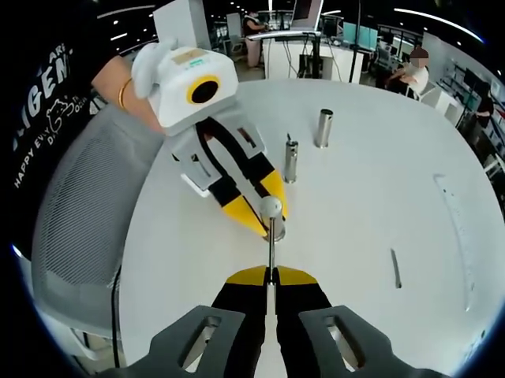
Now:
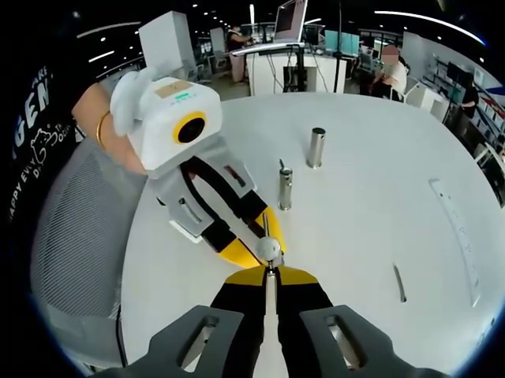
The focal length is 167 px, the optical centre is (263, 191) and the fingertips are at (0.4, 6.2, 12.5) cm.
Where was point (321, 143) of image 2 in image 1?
[329, 124]
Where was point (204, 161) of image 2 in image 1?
[219, 121]
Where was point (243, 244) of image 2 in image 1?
[247, 202]
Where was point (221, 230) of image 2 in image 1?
[227, 186]
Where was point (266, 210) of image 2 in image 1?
[272, 173]
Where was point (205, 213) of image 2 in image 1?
[215, 169]
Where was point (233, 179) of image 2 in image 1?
[245, 141]
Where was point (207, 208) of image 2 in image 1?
[218, 165]
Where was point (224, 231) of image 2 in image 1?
[230, 187]
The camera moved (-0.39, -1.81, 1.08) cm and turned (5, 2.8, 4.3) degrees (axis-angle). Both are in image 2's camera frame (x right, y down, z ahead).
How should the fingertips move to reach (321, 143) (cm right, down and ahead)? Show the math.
In image 1: (329, 124)
Lens distortion: too large to triangulate
Depth by eye ≈ 22.1 cm
Right of the camera ≈ 8.3 cm
Down from the camera ≈ -6.9 cm
From the fingertips = (right, down, depth) − fingertips = (8.3, -6.9, 22.1) − (0.4, 6.2, 12.5) = (7.9, -13.1, 9.6) cm
Between the fingers? no
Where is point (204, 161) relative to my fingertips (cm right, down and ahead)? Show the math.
In image 1: (219, 121)
Lens distortion: too large to triangulate
Depth by eye ≈ 14.4 cm
Right of the camera ≈ -5.3 cm
Down from the camera ≈ -2.8 cm
From the fingertips = (right, down, depth) − fingertips = (-5.3, -2.8, 14.4) − (0.4, 6.2, 12.5) = (-5.7, -9.0, 1.9) cm
Between the fingers? no
